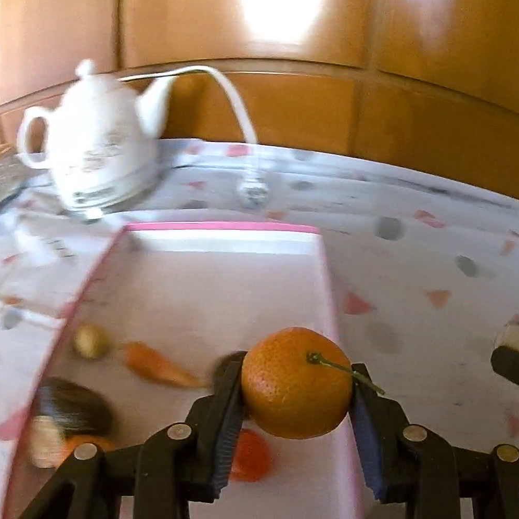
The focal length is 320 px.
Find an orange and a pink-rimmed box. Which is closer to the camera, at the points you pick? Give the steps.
Orange: at (293, 397), depth: about 9.3 cm
Pink-rimmed box: at (198, 291), depth: about 25.2 cm
Comparison: 9.3 < 25.2
Closer to the camera: orange
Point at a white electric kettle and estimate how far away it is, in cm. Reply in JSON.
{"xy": [103, 131], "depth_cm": 28.0}
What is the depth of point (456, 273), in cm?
30.9
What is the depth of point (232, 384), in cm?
9.9
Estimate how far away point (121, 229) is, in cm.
26.2
